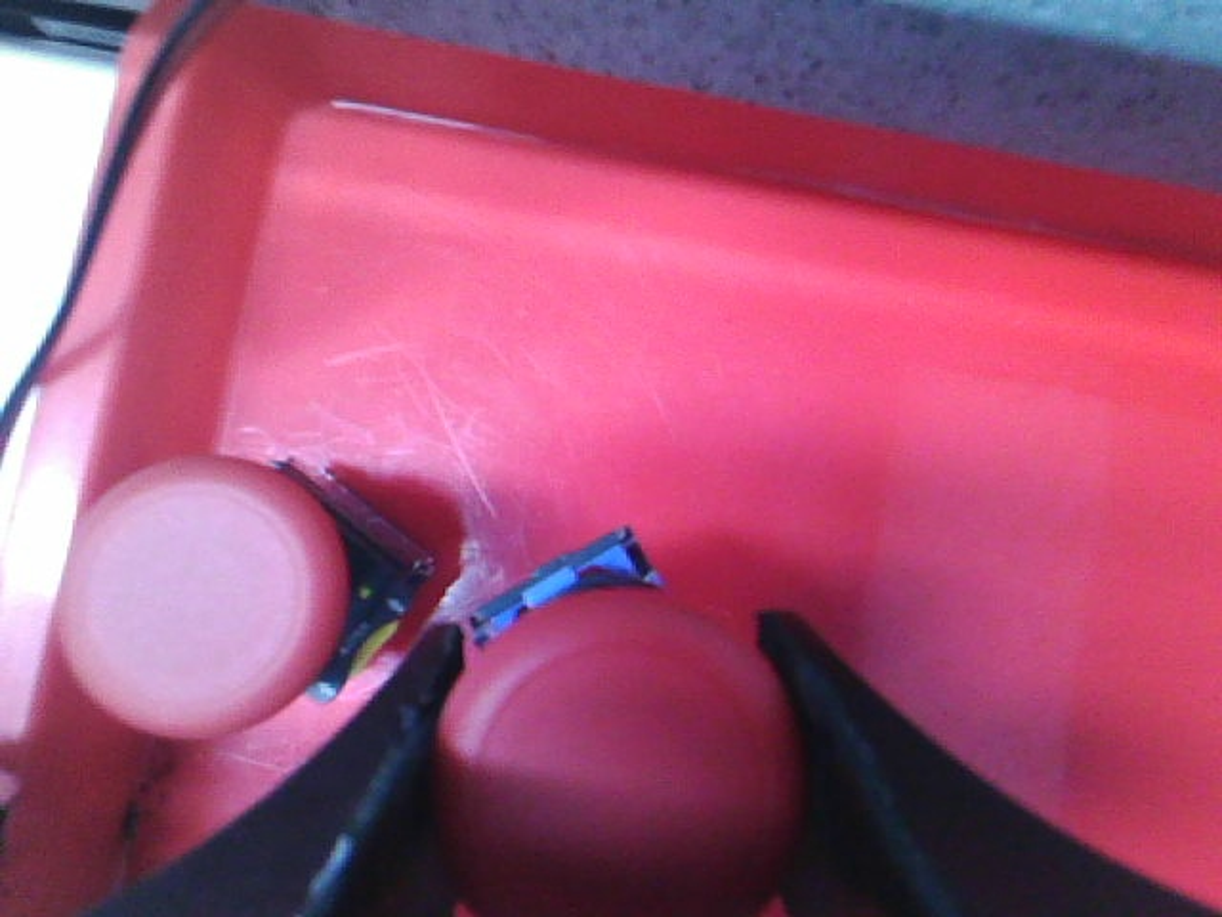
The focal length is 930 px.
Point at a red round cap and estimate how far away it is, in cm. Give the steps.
Location: (205, 577)
Edge pixels: (202, 457), (202, 736)
Apparent size = 736 - 457 = 279 px
Real size ≈ 3.7 cm
Depth = focal length * real size / apparent size = 930 * 3.7 / 279 = 12.3 cm
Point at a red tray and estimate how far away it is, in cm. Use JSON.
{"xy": [558, 306], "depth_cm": 21.4}
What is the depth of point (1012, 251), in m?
0.221
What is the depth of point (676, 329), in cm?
21.5
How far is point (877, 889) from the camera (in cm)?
7.3
